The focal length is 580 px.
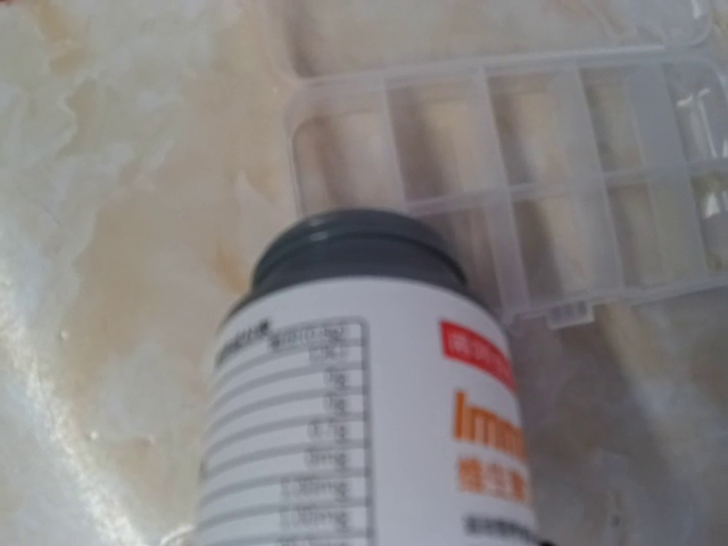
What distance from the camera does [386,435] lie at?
0.067m

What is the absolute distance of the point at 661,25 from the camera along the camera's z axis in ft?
0.537

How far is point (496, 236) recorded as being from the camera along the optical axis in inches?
6.12

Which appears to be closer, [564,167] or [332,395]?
[332,395]

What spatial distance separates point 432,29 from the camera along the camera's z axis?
0.158 m

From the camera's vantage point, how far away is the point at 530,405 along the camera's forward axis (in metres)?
0.153

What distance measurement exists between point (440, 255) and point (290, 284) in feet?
0.098

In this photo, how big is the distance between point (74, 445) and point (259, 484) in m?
0.103

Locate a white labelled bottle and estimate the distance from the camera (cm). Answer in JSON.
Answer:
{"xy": [364, 398], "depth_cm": 7.0}

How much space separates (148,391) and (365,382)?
0.315 feet

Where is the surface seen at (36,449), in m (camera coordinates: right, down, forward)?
(-0.088, 0.048, 0.144)

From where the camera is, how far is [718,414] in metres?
0.157

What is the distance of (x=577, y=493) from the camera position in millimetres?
152

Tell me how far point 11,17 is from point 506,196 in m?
0.155

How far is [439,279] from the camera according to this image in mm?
87

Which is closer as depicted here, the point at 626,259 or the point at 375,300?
the point at 375,300

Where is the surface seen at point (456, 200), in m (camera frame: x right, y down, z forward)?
(0.027, -0.020, 0.155)
